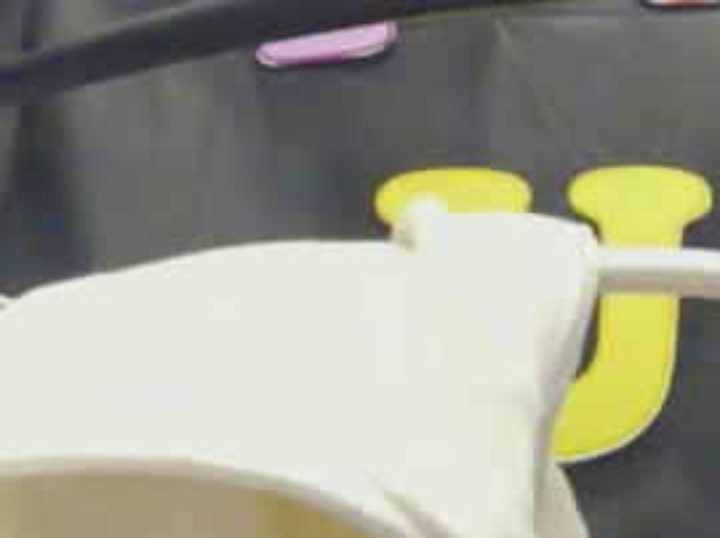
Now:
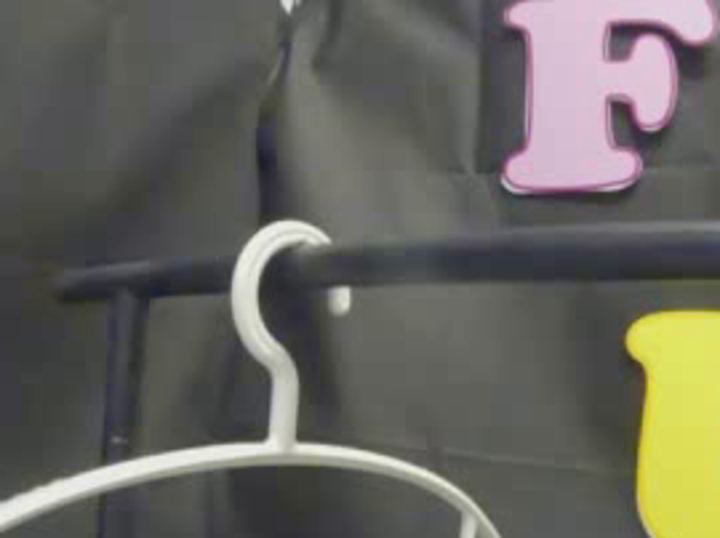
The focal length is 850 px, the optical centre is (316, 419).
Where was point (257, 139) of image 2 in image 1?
[21, 36]
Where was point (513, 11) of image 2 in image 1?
out of view
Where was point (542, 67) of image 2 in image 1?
out of view
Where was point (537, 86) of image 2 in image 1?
out of view
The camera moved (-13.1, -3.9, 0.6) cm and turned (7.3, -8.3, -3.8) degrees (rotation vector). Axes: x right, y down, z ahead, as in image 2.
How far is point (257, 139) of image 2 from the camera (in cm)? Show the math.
Match in image 1: (21, 36)
Lens distortion: too large to triangulate
Estimated depth ~ 114.5 cm
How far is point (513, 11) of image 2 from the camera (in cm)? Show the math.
Match in image 1: out of view, so can't triangulate
Estimated depth ~ 98.5 cm
